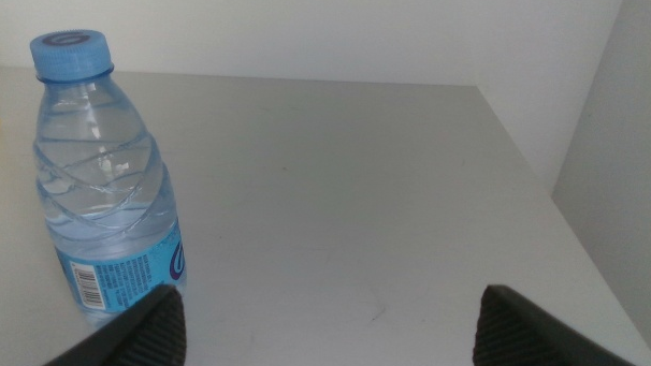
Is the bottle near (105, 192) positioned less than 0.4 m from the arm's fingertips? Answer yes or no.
Yes.

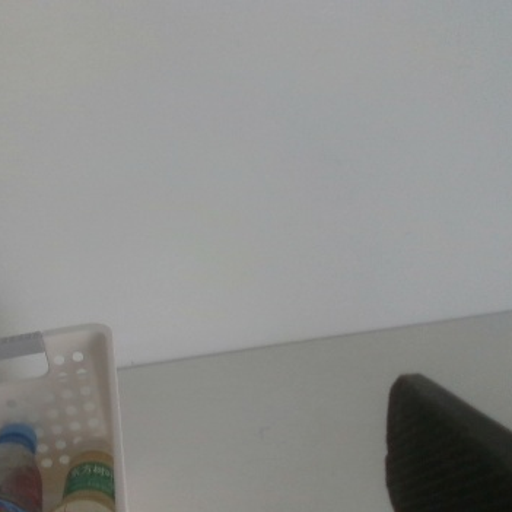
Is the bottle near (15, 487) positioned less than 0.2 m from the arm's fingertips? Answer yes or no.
No.

